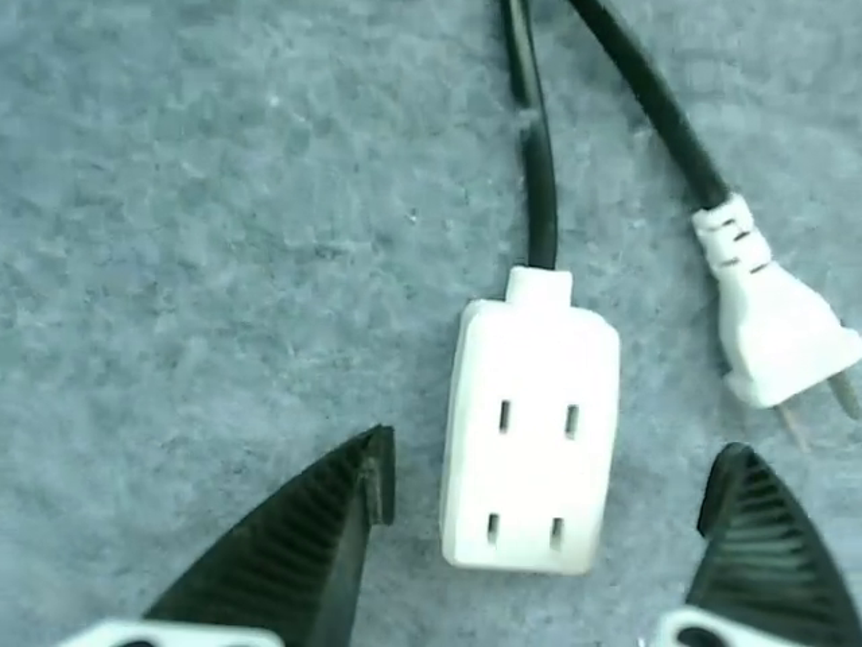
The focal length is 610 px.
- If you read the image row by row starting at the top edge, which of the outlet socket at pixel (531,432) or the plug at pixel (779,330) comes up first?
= the plug
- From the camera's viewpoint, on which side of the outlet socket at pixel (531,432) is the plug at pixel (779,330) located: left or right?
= right
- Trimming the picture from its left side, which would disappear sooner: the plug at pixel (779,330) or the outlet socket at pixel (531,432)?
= the outlet socket
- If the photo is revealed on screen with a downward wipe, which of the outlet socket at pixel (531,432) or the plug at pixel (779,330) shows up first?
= the plug
